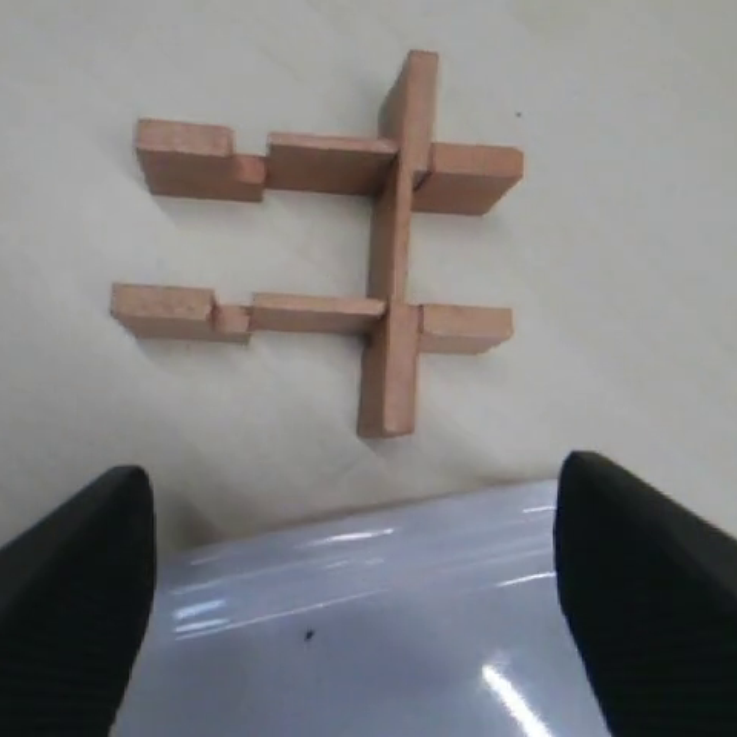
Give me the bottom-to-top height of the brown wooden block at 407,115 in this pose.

1 inch

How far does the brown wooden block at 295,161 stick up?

1 inch

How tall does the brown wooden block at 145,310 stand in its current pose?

1 inch

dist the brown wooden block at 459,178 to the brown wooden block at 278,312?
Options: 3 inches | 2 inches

2 inches

